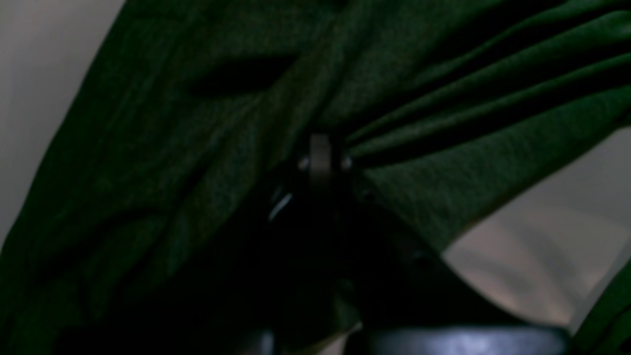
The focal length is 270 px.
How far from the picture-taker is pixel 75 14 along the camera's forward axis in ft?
0.415

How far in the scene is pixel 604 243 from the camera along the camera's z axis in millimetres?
123

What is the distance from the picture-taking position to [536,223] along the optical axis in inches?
4.99

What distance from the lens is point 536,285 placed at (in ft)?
0.406
